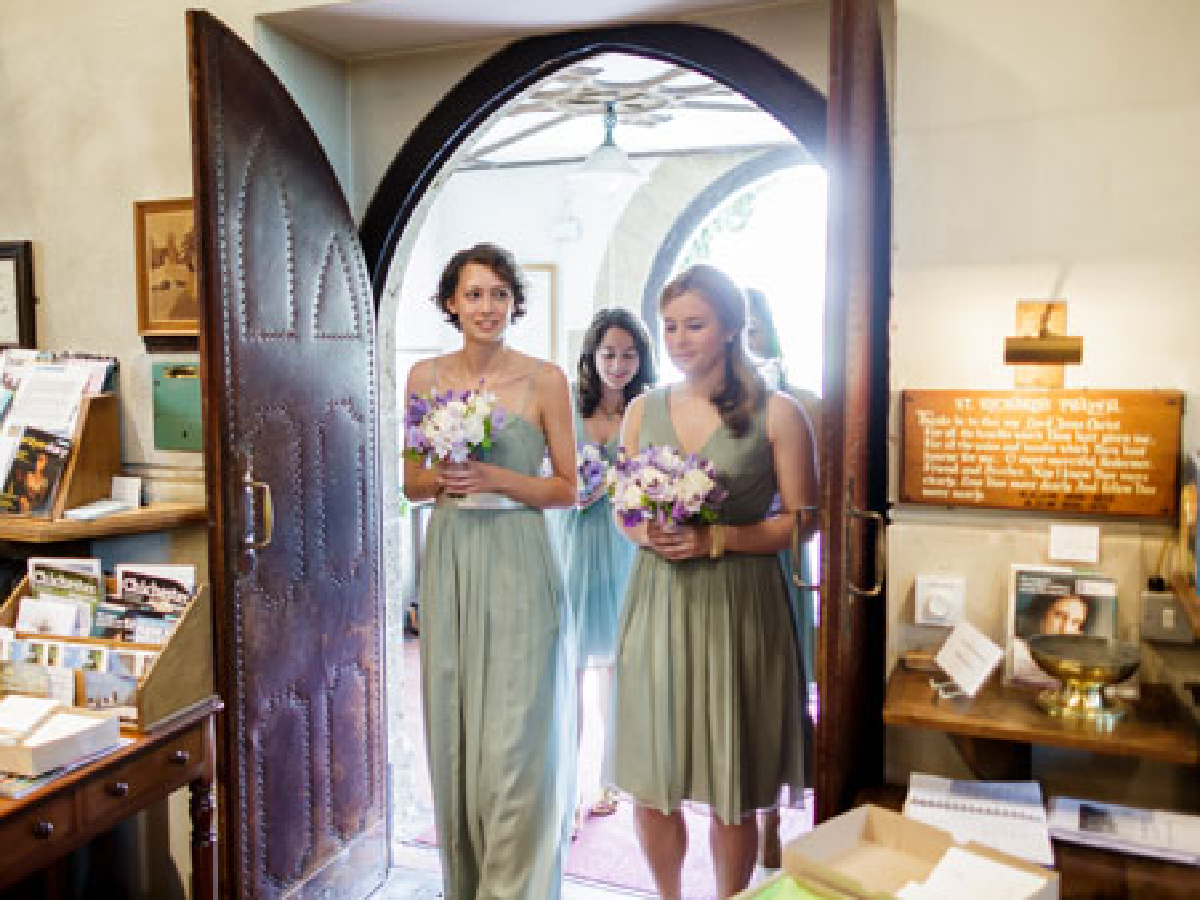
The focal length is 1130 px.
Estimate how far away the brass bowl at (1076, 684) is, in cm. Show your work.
Edges: (1031, 659), (1140, 659)
Real size ≈ 20.9 cm
Size in pixels = 1140 - 1031 = 109 px
Distance = focal length * real size / size in pixels = 1130 * 20.9 / 109 = 216.7 cm
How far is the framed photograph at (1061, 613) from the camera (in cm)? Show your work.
Edges: (1043, 565), (1043, 683)
Real size ≈ 24.2 cm
Size in pixels = 683 - 565 = 118 px
Distance = focal length * real size / size in pixels = 1130 * 24.2 / 118 = 231.7 cm
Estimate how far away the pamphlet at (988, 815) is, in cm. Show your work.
Edges: (902, 805), (1054, 850)
Real size ≈ 28.7 cm
Size in pixels = sqrt((1054 - 902)^2 + (850 - 805)^2) = 159 px
Distance = focal length * real size / size in pixels = 1130 * 28.7 / 159 = 204.0 cm
